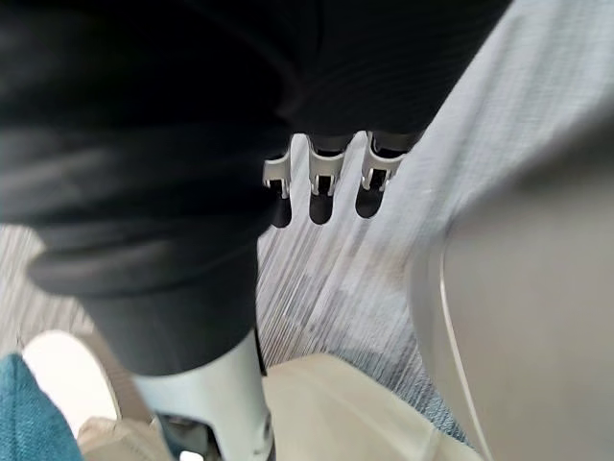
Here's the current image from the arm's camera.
(1) Which one is deeper in the image, the surface at (583,419) or the surface at (602,61)?
A) the surface at (602,61) B) the surface at (583,419)
Solution: A)
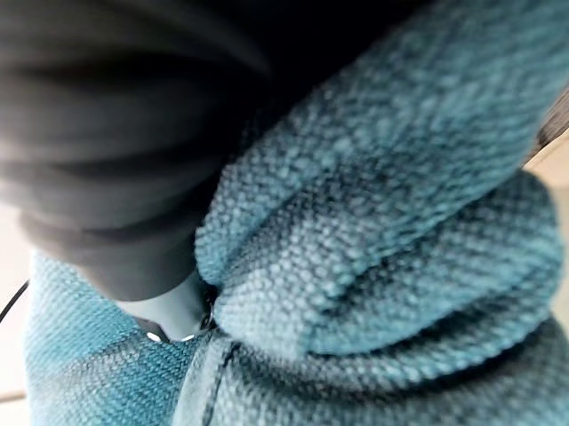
(2) Which one is deeper in the image, the surface at (220,209) or the surface at (87,390)?
A) the surface at (220,209) B) the surface at (87,390)
Solution: B)
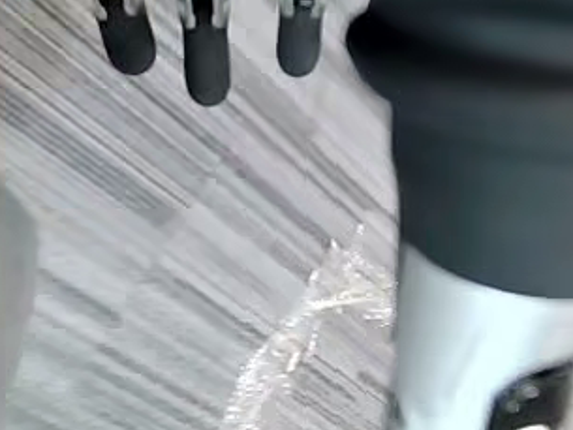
(3) Which one is deeper in the image, the surface at (359,346) or the surface at (30,357)?
A) the surface at (359,346) B) the surface at (30,357)
Solution: A)
